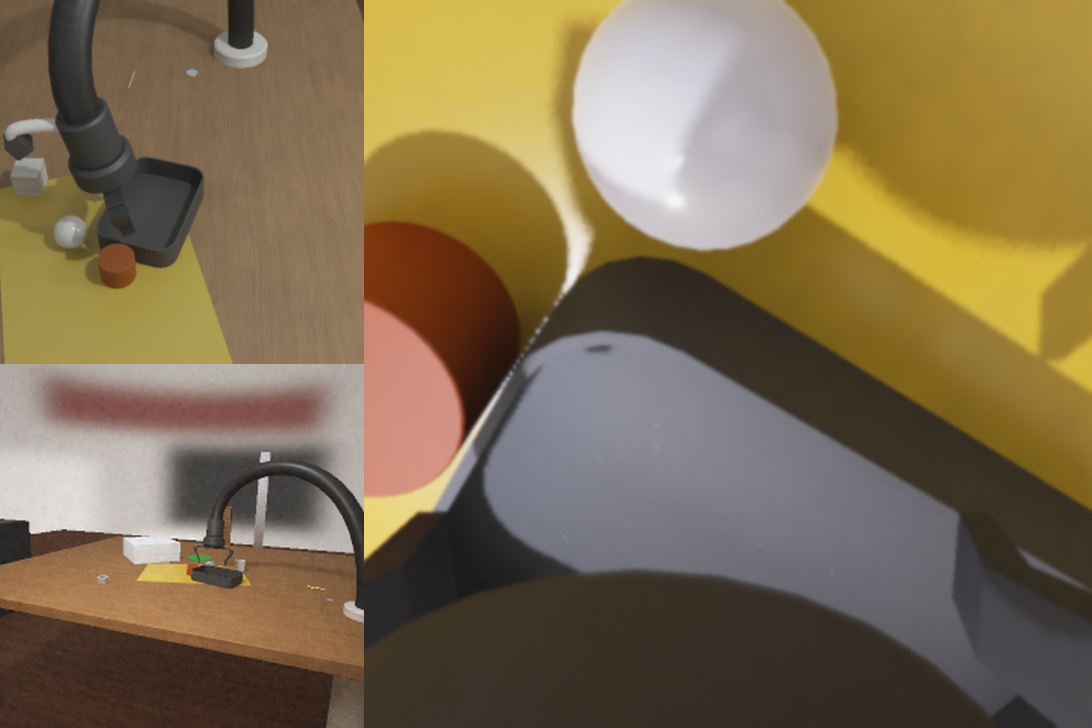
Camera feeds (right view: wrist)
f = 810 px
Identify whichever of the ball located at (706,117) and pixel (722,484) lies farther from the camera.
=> pixel (722,484)
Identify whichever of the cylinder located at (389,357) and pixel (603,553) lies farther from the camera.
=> pixel (603,553)
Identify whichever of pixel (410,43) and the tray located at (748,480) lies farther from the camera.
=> the tray located at (748,480)
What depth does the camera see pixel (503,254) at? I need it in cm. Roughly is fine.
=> 16 centimeters
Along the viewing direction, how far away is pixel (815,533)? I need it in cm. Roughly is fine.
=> 18 centimeters
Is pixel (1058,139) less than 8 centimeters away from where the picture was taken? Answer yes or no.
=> no
